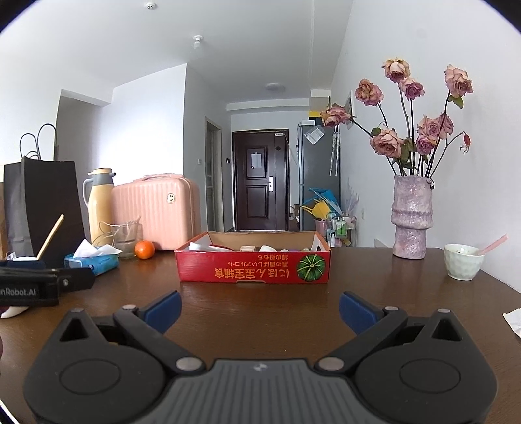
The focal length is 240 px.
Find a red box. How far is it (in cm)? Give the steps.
Pixel: (205, 267)
Edges: (176, 257), (330, 257)
Span in pixels = 330 - 176 = 154 px
Actual span ≈ 32.3 cm
Depth = focal length · actual span / span in pixels = 240 · 32.3 / 154 = 50.3 cm
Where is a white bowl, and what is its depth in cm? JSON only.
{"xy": [462, 264], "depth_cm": 41.0}
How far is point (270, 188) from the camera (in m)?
4.92
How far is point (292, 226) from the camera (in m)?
4.63
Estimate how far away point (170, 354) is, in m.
0.06
